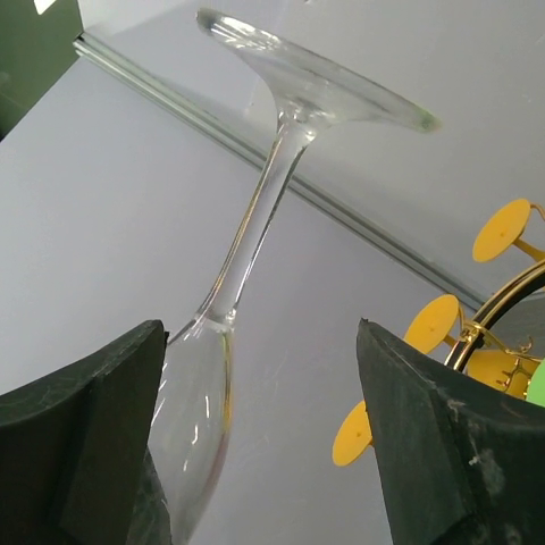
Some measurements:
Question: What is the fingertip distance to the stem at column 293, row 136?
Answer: 6.3 cm.

